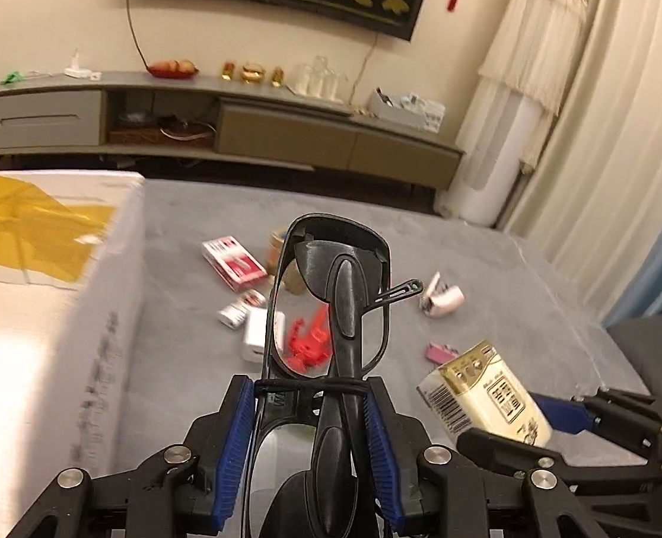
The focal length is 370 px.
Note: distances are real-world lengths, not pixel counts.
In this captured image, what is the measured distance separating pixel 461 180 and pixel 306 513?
1923 mm

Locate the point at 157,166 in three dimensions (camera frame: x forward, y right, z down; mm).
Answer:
(1489, -784, -482)

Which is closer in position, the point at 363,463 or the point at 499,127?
the point at 363,463

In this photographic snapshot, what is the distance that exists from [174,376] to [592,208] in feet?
6.205

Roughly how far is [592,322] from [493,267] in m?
0.234

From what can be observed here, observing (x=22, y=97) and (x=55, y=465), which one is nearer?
(x=55, y=465)

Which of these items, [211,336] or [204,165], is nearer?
[211,336]

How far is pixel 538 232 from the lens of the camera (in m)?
1.782

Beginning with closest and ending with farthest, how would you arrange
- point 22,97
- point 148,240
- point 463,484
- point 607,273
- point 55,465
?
1. point 463,484
2. point 55,465
3. point 148,240
4. point 22,97
5. point 607,273

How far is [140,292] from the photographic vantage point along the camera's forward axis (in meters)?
0.277

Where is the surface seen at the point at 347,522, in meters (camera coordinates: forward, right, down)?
(0.083, 0.006, 0.070)

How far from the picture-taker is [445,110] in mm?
1879

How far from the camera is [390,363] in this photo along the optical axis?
0.327m

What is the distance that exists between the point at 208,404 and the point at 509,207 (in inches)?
80.92

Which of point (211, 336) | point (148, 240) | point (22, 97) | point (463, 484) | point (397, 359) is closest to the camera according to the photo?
point (463, 484)

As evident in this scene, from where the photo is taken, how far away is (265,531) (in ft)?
0.272

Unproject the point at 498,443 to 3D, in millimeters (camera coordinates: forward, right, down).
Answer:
(136, 76, 76)

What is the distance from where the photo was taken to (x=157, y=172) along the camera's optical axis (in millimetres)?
1447

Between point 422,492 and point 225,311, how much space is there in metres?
0.266

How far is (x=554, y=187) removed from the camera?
1.649m

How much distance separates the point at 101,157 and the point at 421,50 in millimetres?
1677

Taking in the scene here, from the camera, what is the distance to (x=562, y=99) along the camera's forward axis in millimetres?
1471

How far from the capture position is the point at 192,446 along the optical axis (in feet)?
0.253
